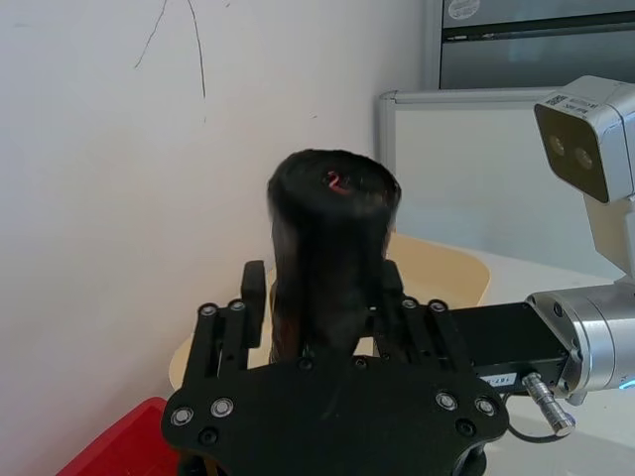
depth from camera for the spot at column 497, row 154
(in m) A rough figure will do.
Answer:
0.73 m.
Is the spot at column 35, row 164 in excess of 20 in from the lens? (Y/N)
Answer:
N.
